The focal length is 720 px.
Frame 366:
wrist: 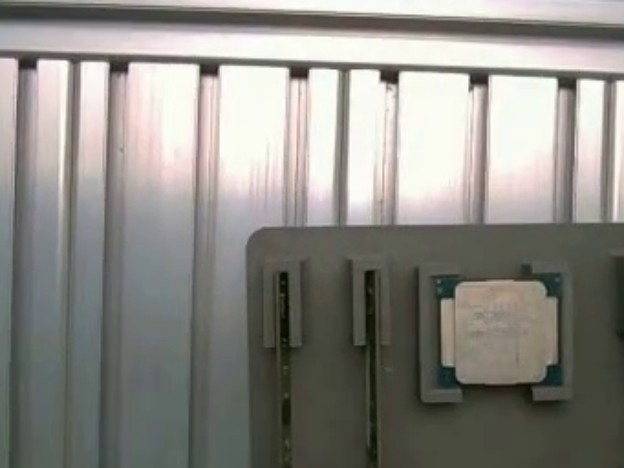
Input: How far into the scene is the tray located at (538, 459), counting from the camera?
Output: 303 mm
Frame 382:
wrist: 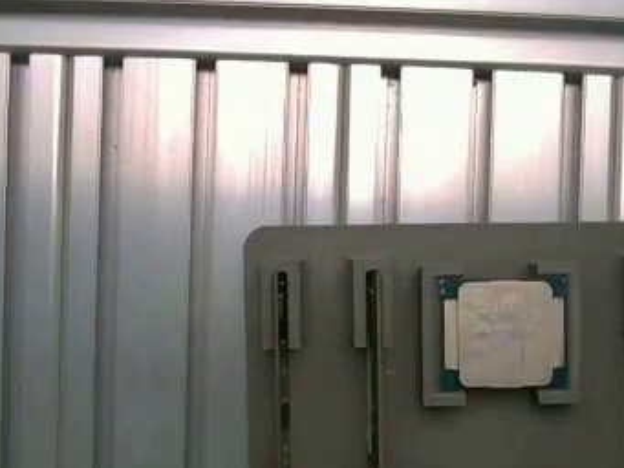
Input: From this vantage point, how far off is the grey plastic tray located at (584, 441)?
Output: 296 mm
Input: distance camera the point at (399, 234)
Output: 304 mm
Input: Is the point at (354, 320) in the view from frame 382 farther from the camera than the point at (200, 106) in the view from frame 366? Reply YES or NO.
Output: NO
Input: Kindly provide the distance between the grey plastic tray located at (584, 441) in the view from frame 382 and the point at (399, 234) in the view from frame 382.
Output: 118 mm
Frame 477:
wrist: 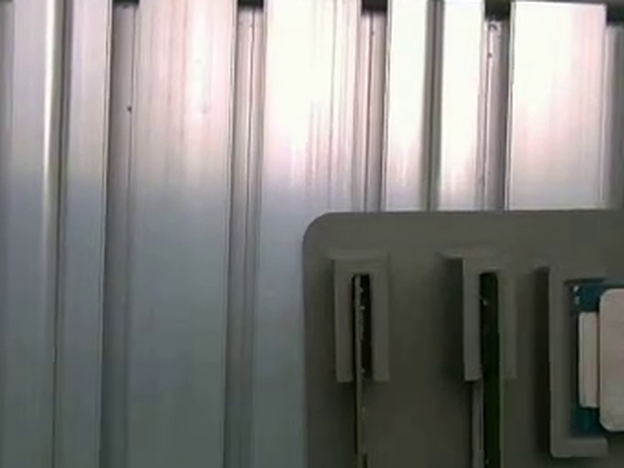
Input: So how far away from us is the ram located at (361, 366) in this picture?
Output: 197 mm
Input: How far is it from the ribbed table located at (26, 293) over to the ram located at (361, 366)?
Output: 112 mm
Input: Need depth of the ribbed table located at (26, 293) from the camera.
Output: 231 mm
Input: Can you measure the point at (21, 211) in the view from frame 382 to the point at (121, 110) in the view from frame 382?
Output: 61 mm
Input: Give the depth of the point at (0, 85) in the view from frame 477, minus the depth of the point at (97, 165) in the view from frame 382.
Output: -77 mm
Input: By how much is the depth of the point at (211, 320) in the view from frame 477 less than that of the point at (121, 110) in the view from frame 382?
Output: 86 mm
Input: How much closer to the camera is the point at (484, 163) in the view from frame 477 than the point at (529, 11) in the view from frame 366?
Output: 89 mm
